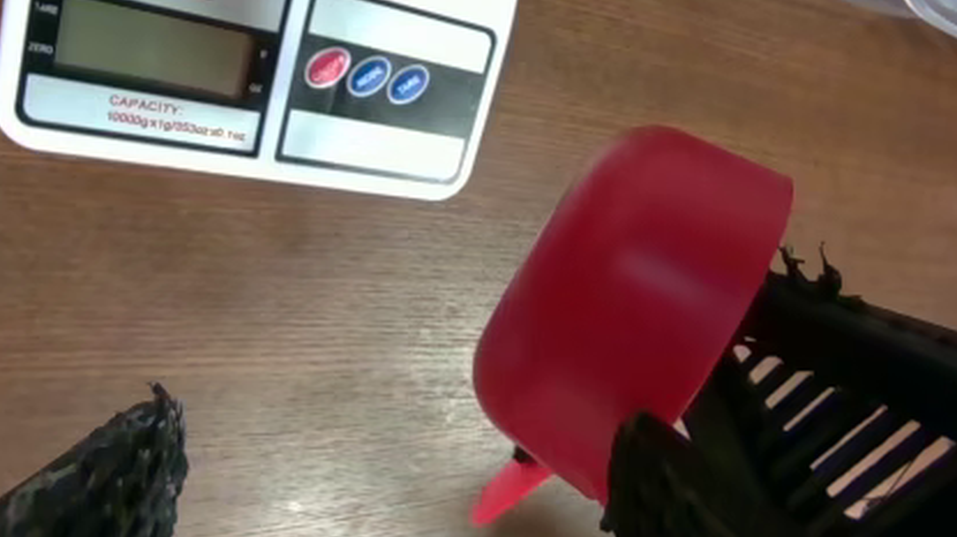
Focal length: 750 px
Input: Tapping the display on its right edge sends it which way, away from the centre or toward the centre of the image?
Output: away from the centre
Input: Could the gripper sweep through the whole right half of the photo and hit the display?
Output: no
